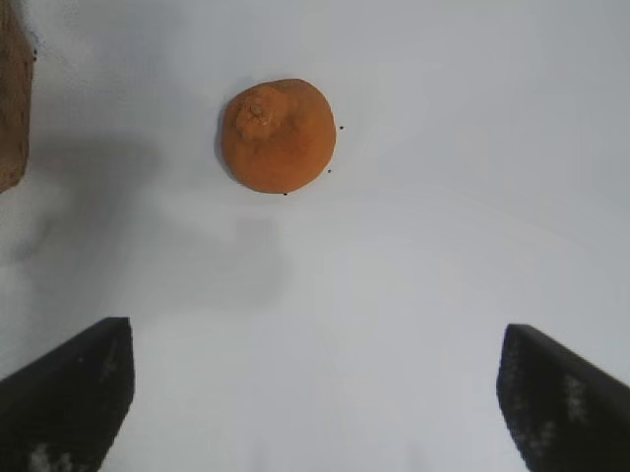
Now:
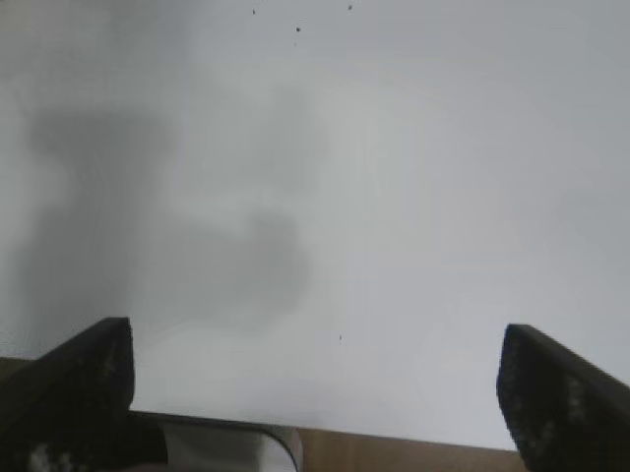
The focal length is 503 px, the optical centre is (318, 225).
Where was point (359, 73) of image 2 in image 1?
[375, 254]
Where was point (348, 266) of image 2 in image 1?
out of view
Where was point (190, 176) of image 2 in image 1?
[204, 389]
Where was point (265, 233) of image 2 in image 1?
[285, 451]
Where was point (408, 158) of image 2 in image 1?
[431, 359]
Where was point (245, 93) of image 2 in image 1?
[251, 287]
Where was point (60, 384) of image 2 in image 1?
on the gripper
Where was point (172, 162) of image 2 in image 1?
[184, 374]
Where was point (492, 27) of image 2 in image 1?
[529, 184]
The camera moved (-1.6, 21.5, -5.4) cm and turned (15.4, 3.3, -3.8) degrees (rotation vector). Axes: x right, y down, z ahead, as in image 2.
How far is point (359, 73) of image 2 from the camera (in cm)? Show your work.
In image 1: (375, 254)
Lens distortion: small
Without the rotation = (375, 254) rotated by (-15.4, -3.3, 3.8) degrees = (341, 398)
Parallax in y = 398 - 73 = 325 px
Pixels from centre = 398 - 225 = 173 px
Depth = (focal length * move down - pixels from centre * move ahead) / parallax = (503 * 21.5 - 173 * (-5.4)) / 325 = (10814.5 - (-934.2)) / 325 = 11748.7 / 325 = 36.1 cm
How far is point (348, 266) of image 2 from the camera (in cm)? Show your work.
In image 1: out of view, so can't triangulate
Estimated depth: about 31.6 cm
